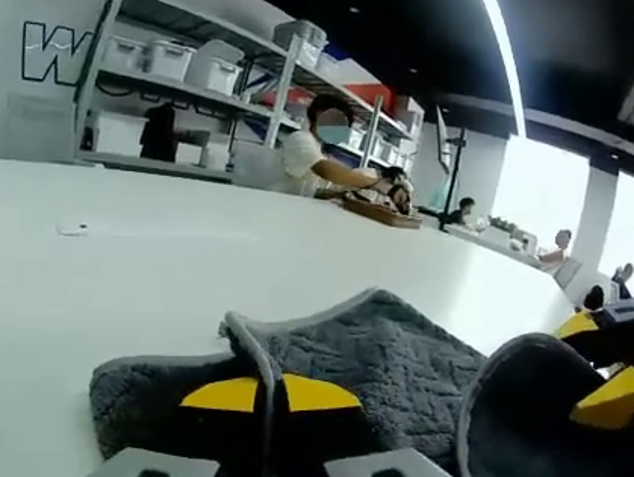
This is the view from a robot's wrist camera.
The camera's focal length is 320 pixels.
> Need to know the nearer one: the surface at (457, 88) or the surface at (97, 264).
the surface at (97, 264)
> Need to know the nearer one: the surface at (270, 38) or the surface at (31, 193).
the surface at (31, 193)
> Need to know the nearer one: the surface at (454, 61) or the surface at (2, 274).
the surface at (2, 274)
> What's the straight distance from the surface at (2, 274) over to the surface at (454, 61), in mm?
4637 mm
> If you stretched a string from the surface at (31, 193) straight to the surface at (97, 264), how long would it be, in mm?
287 mm
